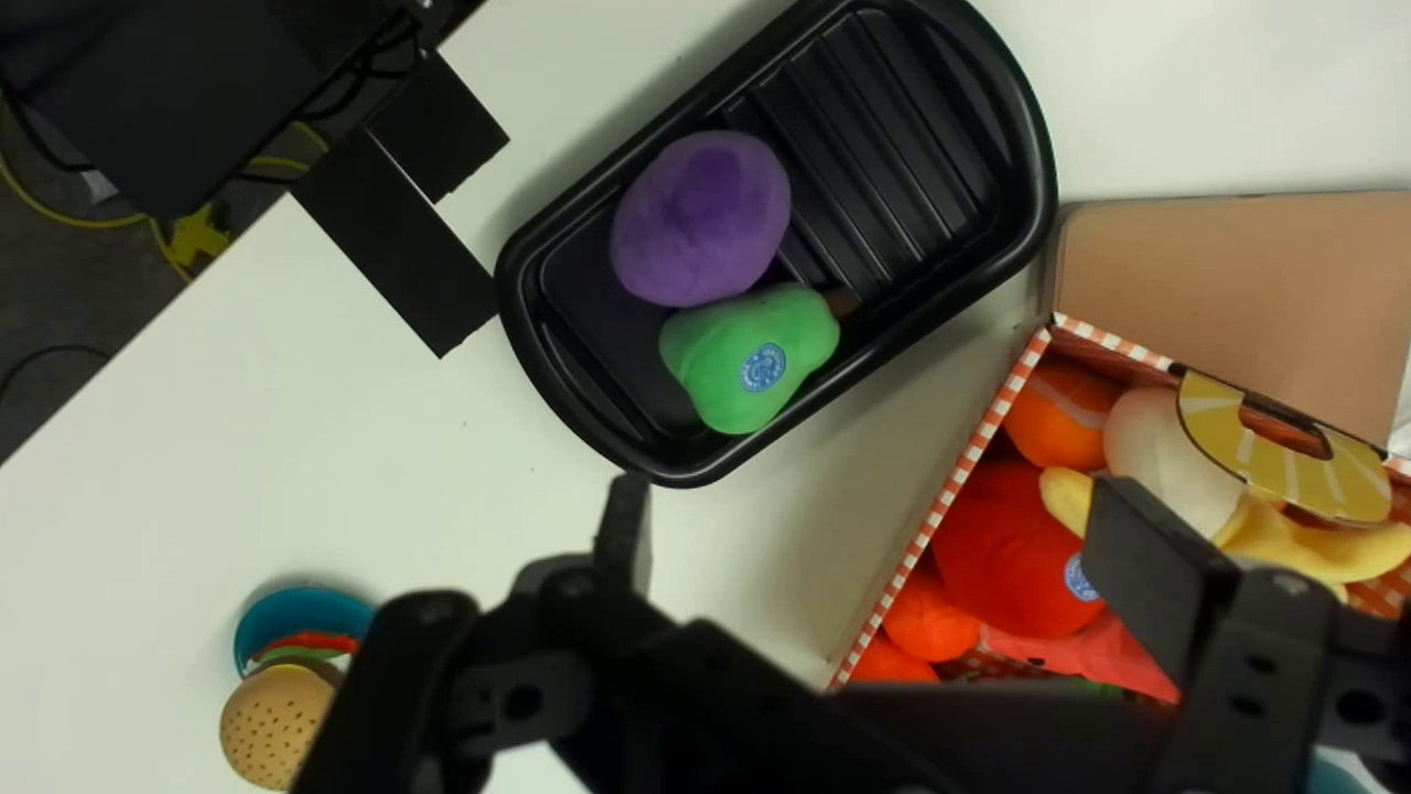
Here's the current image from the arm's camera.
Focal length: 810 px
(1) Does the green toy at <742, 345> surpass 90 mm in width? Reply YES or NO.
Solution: NO
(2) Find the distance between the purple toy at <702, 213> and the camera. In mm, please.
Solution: Close to 325 mm.
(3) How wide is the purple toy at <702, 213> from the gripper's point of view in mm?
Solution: About 68 mm.
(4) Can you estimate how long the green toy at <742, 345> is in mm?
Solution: That's around 75 mm.
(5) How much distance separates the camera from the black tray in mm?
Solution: Somewhere near 364 mm.
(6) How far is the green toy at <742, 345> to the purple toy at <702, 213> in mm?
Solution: I'd say 60 mm.
